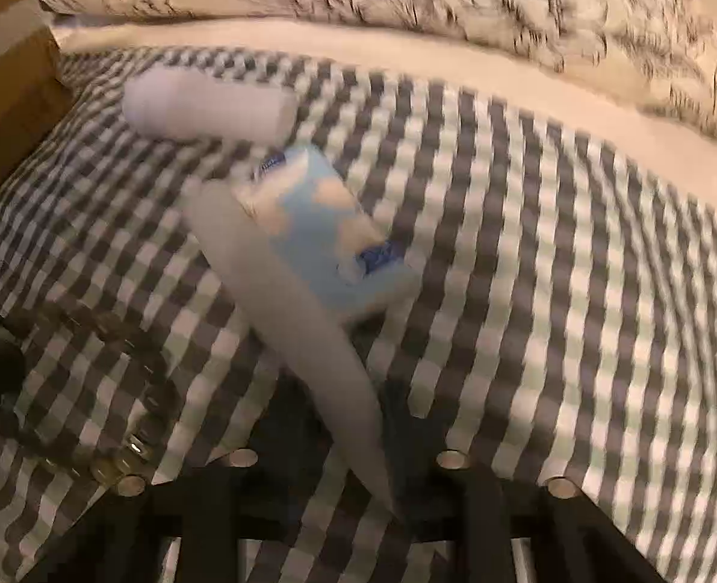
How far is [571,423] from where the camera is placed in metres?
0.12

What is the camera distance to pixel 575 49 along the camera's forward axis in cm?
22.0

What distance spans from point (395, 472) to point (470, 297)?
8.2 cm

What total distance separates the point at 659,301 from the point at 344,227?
0.15m

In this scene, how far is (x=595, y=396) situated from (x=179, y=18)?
44.1cm

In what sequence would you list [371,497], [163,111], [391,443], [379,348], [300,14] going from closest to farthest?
[391,443], [371,497], [379,348], [163,111], [300,14]

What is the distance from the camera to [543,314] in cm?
13.4

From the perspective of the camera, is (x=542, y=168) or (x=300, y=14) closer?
(x=542, y=168)

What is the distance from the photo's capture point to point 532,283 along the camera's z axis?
14.0 centimetres

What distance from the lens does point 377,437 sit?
10.6cm

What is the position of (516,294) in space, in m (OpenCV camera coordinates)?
(0.063, 0.001, 0.138)

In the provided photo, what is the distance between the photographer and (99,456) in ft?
0.34

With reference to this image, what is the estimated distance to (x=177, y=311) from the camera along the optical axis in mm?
135

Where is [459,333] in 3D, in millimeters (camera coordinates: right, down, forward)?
(38, 16, 135)

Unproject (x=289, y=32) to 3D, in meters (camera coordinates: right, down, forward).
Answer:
(-0.055, -0.212, 0.246)

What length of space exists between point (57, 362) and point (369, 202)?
0.513ft

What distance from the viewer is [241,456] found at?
0.07 metres

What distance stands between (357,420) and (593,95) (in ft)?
1.04

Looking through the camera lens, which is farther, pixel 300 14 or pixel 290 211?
pixel 300 14

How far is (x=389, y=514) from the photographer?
0.10m

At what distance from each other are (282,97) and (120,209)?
0.326ft

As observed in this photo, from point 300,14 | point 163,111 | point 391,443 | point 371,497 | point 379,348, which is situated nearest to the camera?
point 391,443

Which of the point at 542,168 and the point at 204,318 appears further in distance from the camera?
the point at 542,168
